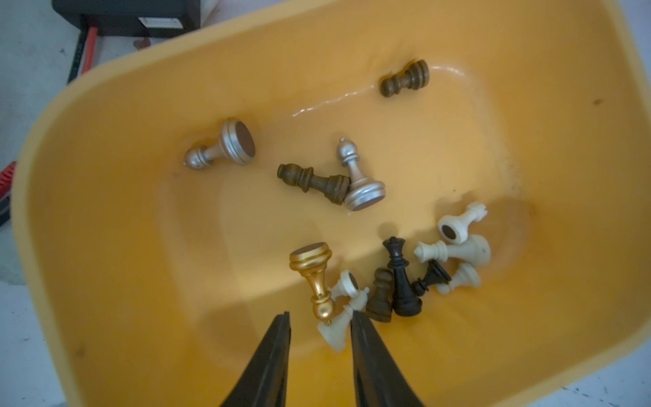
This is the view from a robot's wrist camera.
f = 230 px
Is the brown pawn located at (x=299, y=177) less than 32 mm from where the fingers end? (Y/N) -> N
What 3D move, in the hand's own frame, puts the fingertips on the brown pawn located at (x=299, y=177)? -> left 13 mm, up 38 mm, forward 63 mm
